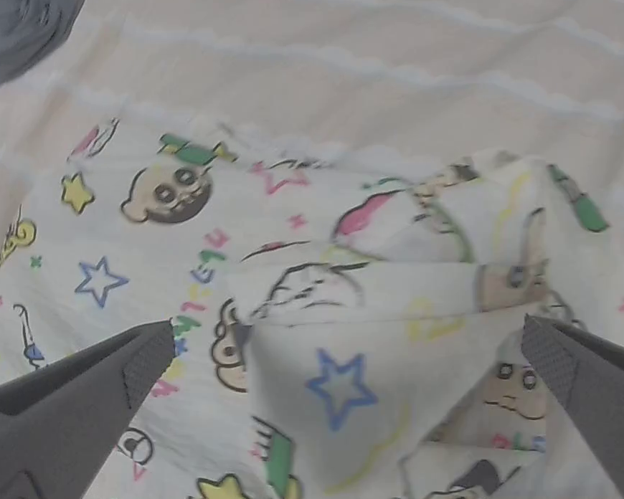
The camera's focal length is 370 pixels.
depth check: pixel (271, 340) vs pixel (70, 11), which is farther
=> The farther one is pixel (70, 11).
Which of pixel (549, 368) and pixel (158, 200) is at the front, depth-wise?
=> That's pixel (549, 368).
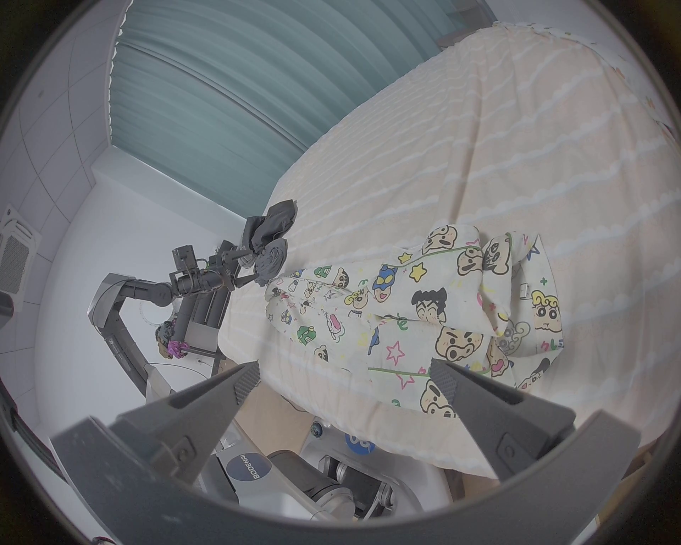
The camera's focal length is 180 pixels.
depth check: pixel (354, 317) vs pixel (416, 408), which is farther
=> The farther one is pixel (354, 317).
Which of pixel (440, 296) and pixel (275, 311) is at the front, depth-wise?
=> That's pixel (440, 296).
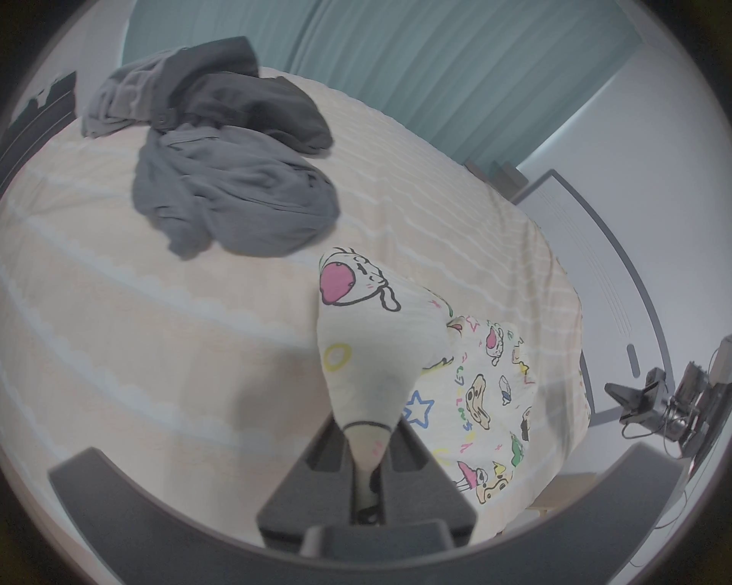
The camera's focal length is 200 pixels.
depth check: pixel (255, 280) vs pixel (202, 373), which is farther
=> The farther one is pixel (255, 280).
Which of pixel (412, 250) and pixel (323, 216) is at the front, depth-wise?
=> That's pixel (323, 216).
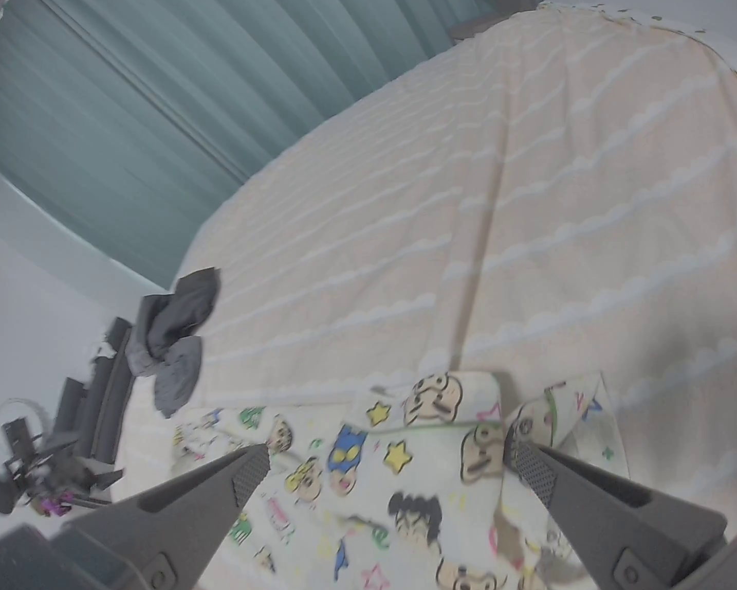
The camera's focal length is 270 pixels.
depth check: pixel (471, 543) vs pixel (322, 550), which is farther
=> The farther one is pixel (322, 550).
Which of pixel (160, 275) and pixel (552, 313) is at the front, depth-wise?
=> That's pixel (552, 313).
